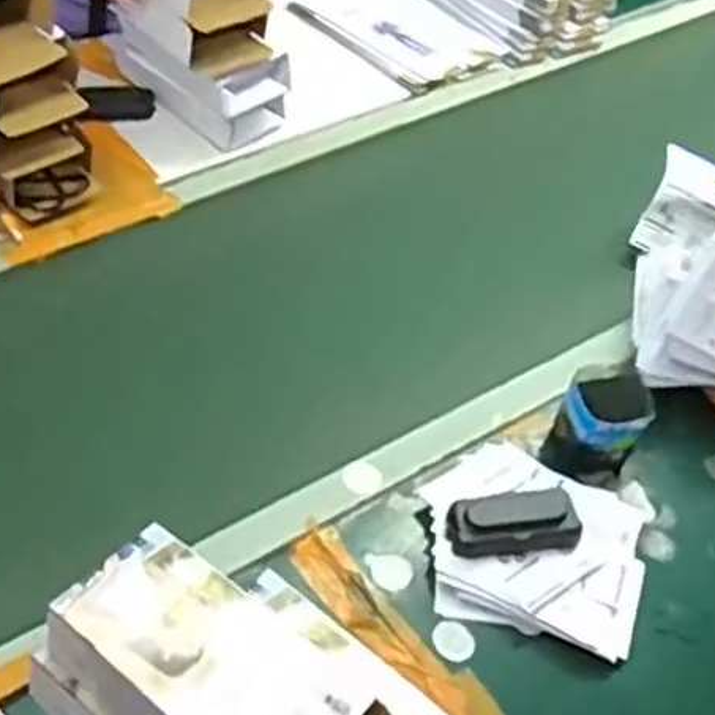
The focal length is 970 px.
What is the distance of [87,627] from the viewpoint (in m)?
0.58

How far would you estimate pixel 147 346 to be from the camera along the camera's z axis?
40.49 inches

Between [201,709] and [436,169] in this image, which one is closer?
[201,709]

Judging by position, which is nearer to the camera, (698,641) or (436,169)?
(698,641)

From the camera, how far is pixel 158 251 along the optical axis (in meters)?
1.09

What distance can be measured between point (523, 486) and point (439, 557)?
0.11m

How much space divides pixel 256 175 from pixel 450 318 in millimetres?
299

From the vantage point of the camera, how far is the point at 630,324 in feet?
3.41

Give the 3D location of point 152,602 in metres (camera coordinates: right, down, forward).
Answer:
(-0.131, 0.156, 0.600)

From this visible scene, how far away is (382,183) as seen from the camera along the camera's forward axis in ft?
3.83

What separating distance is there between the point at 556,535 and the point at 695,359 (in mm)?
233

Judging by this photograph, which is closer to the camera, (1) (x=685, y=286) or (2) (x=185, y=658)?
(2) (x=185, y=658)

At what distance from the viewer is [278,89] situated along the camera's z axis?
1161 millimetres

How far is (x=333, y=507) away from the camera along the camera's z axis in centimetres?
85.0

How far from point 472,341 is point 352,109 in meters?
0.38

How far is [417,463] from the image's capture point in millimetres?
887

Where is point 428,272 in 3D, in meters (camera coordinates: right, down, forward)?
(0.076, -0.092, 1.097)

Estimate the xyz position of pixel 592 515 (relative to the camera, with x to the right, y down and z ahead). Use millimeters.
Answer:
(201, 138, 851)

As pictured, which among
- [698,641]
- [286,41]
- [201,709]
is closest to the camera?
[201,709]

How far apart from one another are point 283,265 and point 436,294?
0.17 meters

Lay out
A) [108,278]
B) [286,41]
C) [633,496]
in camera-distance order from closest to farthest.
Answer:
[633,496] → [108,278] → [286,41]

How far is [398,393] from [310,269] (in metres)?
0.19

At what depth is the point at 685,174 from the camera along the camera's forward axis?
1128 mm
